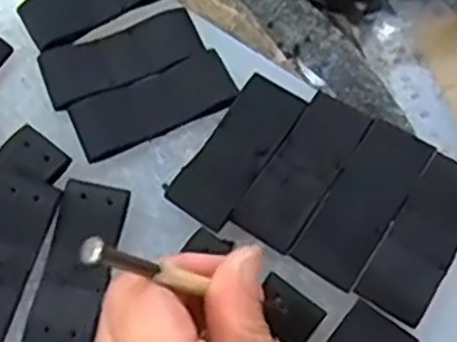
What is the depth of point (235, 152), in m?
0.297
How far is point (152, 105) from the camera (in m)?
0.310
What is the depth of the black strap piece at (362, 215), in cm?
28.9
